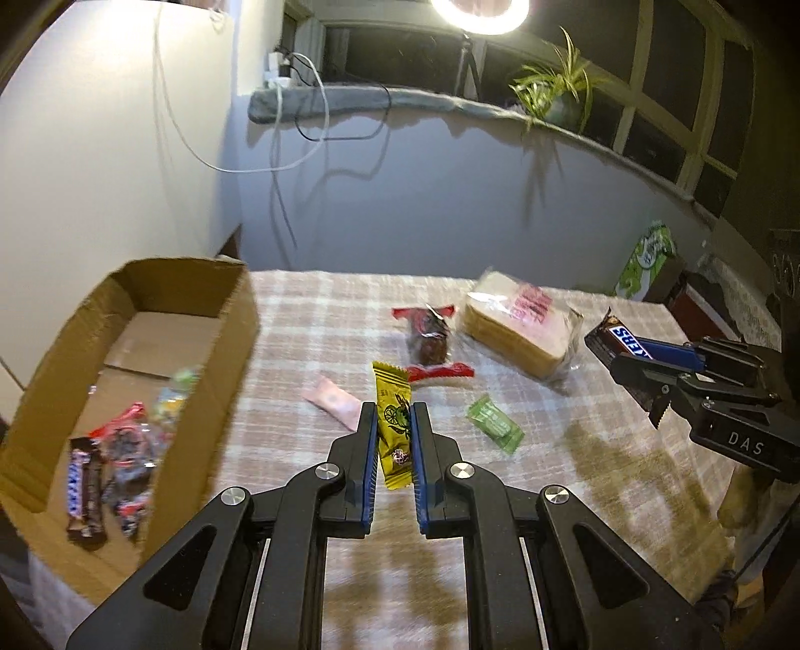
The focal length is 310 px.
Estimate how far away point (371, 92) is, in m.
0.48
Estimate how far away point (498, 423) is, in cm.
21.1
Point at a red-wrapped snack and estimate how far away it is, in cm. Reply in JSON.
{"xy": [429, 330], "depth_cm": 23.3}
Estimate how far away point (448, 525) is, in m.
0.06
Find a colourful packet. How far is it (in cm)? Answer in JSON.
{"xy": [390, 380], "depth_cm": 11.0}
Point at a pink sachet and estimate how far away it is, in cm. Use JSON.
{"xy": [334, 400], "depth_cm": 21.2}
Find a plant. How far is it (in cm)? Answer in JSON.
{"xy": [540, 89], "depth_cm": 45.4}
